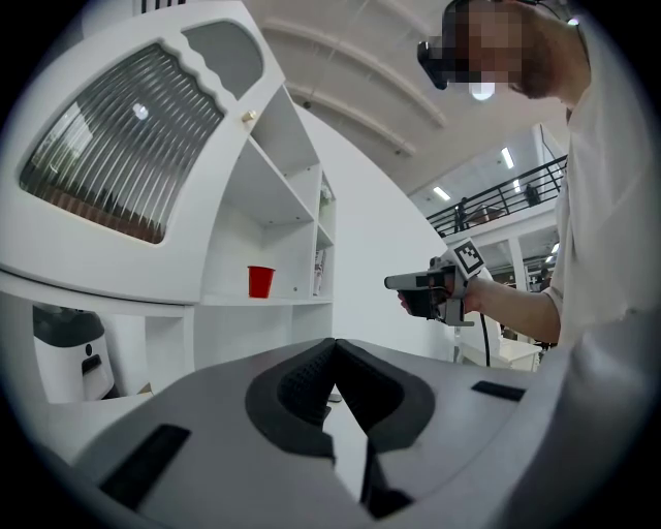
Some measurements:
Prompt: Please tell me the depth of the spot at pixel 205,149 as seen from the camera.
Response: 15.8 cm

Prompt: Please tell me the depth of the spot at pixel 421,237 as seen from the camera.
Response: 179.7 cm

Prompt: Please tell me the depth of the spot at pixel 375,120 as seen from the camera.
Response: 310.3 cm

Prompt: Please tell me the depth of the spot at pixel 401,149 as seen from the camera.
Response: 359.3 cm

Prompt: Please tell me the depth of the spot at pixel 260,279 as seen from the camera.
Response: 37.0 cm

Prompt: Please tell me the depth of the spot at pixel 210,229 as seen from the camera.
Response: 18.3 cm

